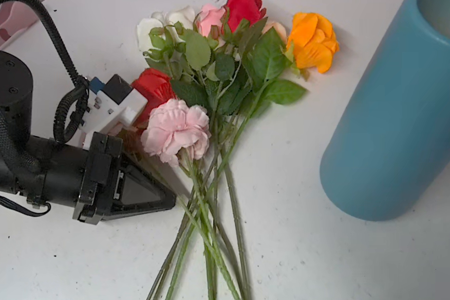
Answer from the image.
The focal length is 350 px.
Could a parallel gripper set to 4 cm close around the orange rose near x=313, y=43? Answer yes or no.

no

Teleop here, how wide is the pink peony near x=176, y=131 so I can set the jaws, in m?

0.069

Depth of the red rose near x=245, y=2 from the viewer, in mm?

418

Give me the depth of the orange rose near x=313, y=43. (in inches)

16.5

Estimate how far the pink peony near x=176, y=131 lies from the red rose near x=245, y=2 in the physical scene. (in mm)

176

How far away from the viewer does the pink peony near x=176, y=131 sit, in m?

0.374

